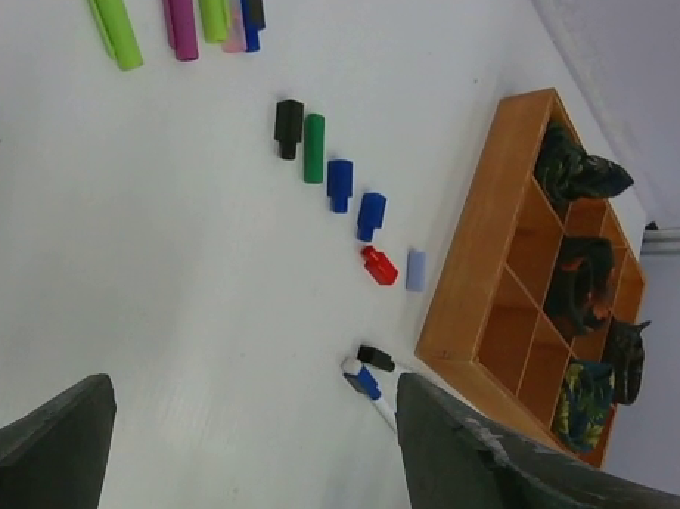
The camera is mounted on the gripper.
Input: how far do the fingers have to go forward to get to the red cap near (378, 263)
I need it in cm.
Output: Still 20.1 centimetres.
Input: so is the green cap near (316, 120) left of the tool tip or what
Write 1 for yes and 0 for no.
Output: 0
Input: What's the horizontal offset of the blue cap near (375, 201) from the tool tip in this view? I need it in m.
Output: Something like 0.082 metres right.
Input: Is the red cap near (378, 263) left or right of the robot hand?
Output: The answer is right.
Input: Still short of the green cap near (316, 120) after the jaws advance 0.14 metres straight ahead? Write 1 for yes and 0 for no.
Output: 1
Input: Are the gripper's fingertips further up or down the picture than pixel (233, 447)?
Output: In the picture, the gripper's fingertips appear further up.
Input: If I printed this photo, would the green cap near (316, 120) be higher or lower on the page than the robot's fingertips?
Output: In the photo, the green cap near (316, 120) appears higher than the robot's fingertips.
